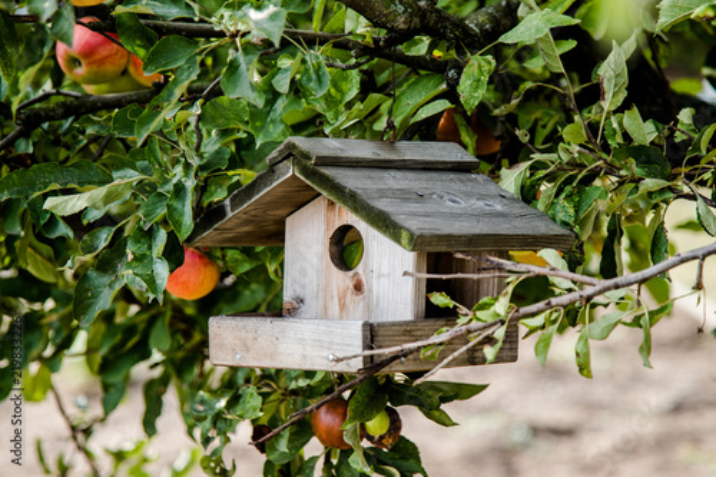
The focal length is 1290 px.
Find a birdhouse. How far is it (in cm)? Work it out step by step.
Position in the image: (365, 249)
Endpoints: (211, 318), (540, 212)
Size in the image = sqrt((540 - 211)**2 + (318 - 212)**2) = 346 px
Physical size ~ 32.9 cm
Distance = focal length * physical size / size in the image = 1290 * 32.9 / 346 = 122.7 cm
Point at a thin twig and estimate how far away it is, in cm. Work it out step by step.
Position in the image: (426, 341)
Endpoints: (334, 361), (503, 321)
Size in the image = sqrt((503 - 334)**2 + (361 - 321)**2) = 174 px
Physical size ~ 14.0 cm
Distance = focal length * physical size / size in the image = 1290 * 14.0 / 174 = 103.8 cm
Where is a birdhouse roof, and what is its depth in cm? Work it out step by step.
Position in the image: (381, 198)
Endpoints: (209, 209), (573, 235)
Size in the image = sqrt((573 - 209)**2 + (235 - 209)**2) = 365 px
Physical size ~ 34.2 cm
Distance = focal length * physical size / size in the image = 1290 * 34.2 / 365 = 120.9 cm
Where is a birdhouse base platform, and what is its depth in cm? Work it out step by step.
Position in the image: (335, 341)
Endpoints: (209, 341), (516, 347)
Size in the image = sqrt((516 - 209)**2 + (347 - 341)**2) = 307 px
Physical size ~ 29.2 cm
Distance = focal length * physical size / size in the image = 1290 * 29.2 / 307 = 122.7 cm
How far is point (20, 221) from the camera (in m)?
1.503
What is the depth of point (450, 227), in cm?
113.3
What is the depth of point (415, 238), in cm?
109.5
